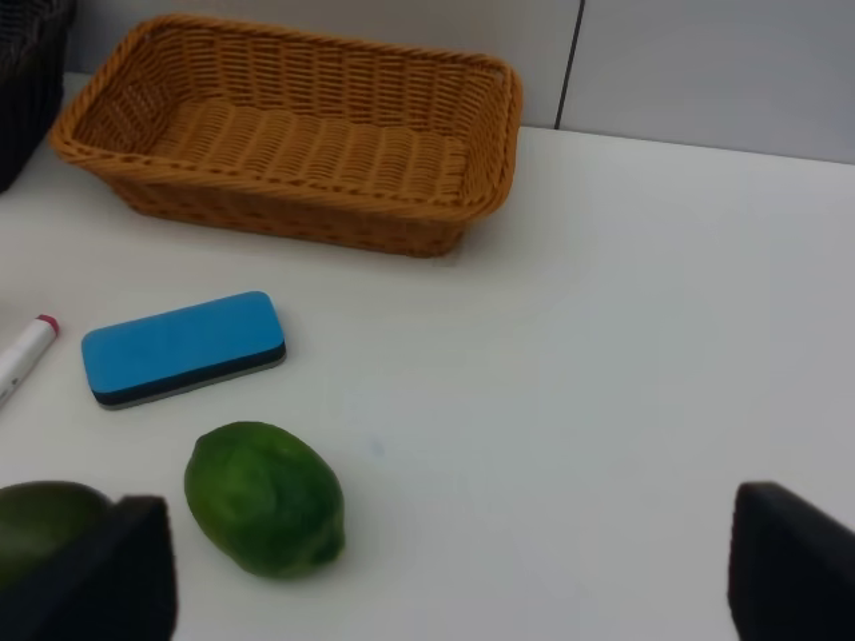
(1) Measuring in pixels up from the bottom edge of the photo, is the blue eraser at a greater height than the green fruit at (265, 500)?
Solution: yes
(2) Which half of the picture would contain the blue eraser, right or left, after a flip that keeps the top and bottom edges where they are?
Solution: right
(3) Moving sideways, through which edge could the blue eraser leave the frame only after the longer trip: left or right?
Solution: right
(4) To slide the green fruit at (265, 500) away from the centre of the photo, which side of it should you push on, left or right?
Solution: right
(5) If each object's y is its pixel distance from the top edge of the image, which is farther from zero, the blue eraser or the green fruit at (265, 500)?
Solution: the green fruit
